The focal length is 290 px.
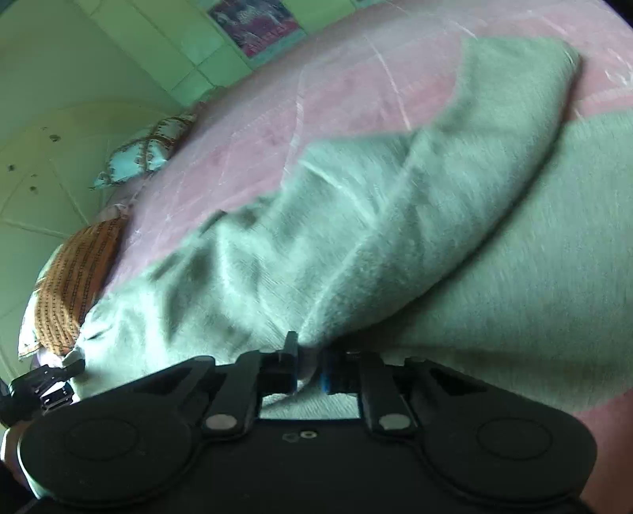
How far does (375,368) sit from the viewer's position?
88 millimetres

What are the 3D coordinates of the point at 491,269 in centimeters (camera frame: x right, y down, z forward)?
(9.2, -0.1, 13.0)

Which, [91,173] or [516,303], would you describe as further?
[91,173]

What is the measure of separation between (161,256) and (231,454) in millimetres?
482

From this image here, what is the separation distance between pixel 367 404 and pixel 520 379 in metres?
0.092

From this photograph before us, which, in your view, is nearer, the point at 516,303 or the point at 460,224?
the point at 516,303

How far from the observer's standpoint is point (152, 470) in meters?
0.038

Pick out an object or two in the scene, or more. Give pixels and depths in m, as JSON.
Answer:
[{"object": "grey fleece pants", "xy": [455, 221], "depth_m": 0.139}, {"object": "pink bedspread", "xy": [336, 99], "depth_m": 0.396}, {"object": "teal patterned pillow", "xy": [146, 154], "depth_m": 0.871}]

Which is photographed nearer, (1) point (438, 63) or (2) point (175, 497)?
(2) point (175, 497)

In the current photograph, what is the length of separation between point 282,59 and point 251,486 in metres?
1.156

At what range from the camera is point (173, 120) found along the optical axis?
1.003 metres

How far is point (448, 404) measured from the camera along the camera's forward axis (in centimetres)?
6.1

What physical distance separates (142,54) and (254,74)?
3.867ft

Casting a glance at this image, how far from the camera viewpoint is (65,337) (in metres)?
0.524

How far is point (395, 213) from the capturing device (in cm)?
14.8

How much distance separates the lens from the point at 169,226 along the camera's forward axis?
20.14 inches

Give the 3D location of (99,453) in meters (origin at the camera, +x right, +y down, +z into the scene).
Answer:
(-0.041, 0.035, 0.038)

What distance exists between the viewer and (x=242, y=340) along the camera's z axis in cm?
19.4
